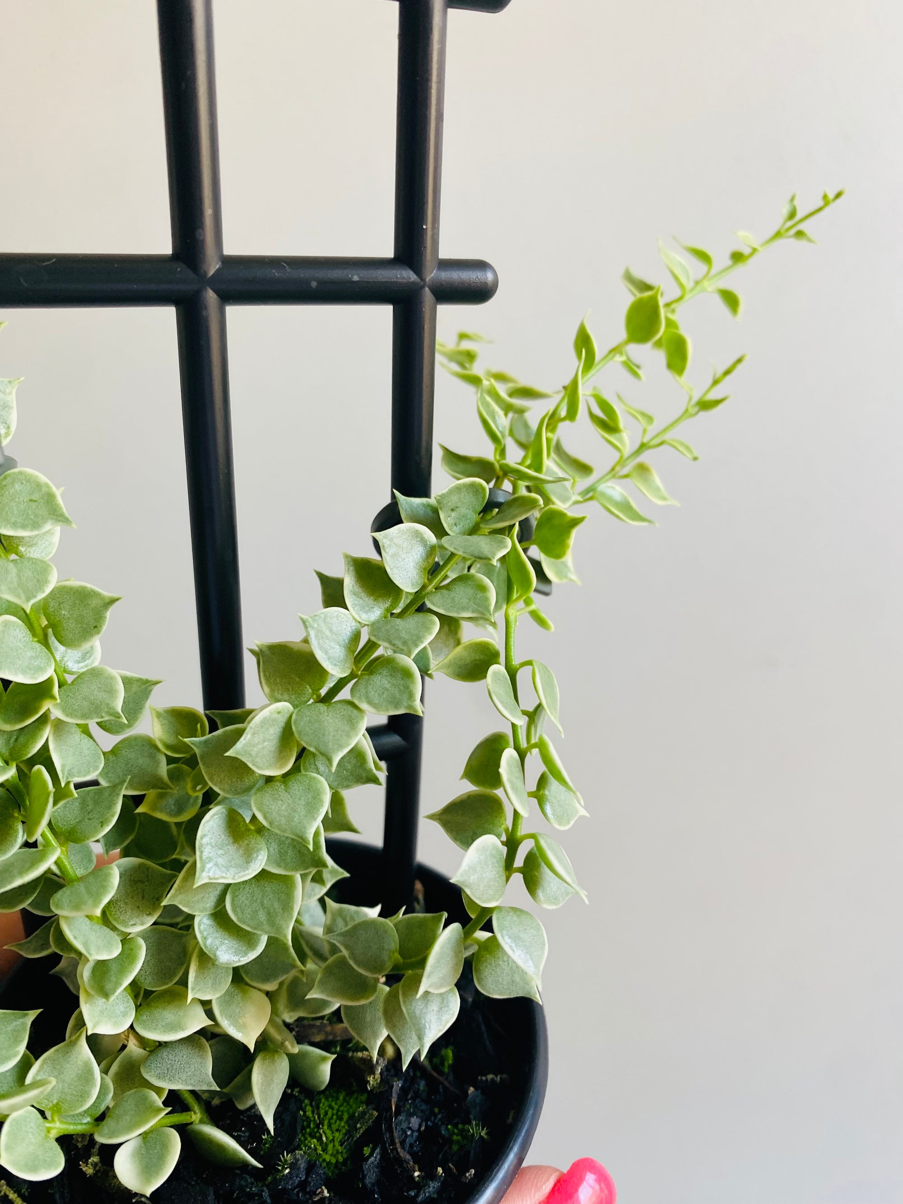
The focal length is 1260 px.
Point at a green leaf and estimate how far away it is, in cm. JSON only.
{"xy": [428, 1010], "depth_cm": 22.7}
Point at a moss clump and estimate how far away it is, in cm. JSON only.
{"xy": [332, 1126], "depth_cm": 26.1}
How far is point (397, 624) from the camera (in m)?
0.219
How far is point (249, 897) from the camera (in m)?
0.222
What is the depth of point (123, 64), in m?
0.356
